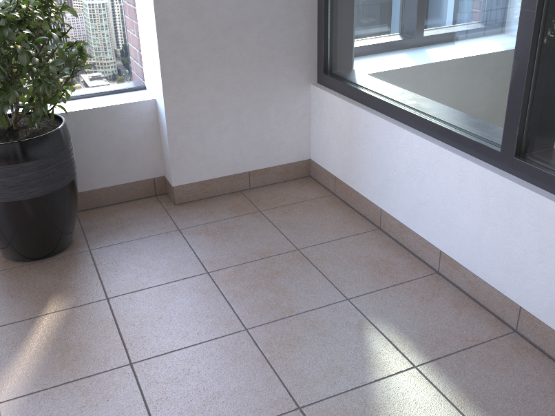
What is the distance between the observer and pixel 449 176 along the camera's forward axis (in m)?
2.21

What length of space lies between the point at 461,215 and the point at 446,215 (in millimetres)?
86

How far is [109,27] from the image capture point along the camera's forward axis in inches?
112

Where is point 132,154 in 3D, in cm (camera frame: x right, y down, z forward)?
(-70, -26, 293)

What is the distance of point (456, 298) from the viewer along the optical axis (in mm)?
2239

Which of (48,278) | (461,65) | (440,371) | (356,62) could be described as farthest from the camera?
(356,62)

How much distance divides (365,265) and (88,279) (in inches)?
43.3

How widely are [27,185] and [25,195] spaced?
0.14ft

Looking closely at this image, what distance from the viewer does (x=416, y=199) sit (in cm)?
242

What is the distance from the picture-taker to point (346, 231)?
270cm

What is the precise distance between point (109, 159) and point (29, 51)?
0.93 m

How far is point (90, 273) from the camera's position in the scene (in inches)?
96.0

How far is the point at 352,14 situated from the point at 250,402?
171 cm

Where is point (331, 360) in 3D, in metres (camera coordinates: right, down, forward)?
(0.17, 0.48, 1.95)

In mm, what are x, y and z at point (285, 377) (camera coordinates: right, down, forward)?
(24, 519, 1885)

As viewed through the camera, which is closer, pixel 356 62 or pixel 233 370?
pixel 233 370

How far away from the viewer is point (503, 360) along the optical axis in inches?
76.4

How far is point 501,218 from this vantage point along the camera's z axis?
202 centimetres

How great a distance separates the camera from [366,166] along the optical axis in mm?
2709

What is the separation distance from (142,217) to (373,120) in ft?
3.78

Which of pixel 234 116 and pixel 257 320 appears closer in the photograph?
pixel 257 320

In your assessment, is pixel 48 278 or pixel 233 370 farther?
pixel 48 278

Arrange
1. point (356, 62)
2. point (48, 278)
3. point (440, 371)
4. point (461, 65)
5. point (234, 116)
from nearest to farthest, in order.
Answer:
point (440, 371), point (461, 65), point (48, 278), point (356, 62), point (234, 116)
